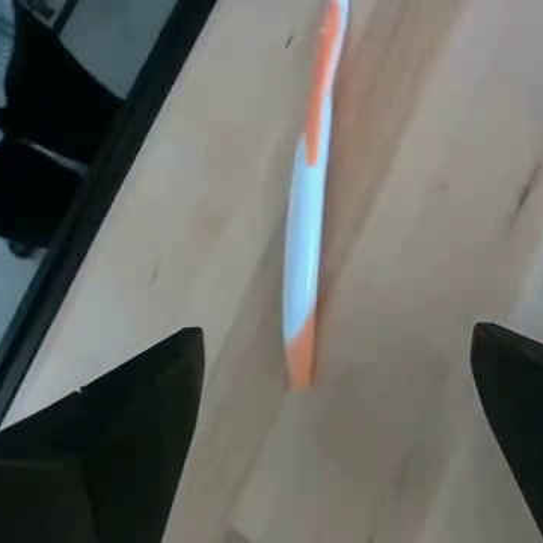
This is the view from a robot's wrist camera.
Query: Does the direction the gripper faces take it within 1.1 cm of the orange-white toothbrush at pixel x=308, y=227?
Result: No.
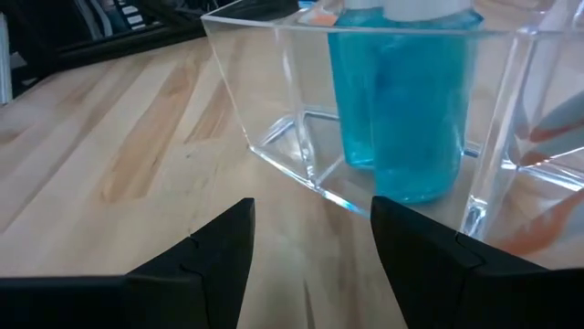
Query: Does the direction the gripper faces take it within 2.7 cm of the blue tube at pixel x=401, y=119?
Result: No.
